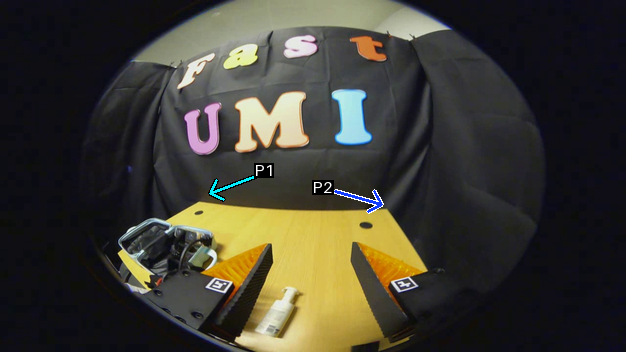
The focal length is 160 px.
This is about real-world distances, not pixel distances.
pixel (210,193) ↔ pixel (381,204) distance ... 1.008 meters
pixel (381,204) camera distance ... 0.781 meters
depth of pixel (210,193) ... 0.829 meters
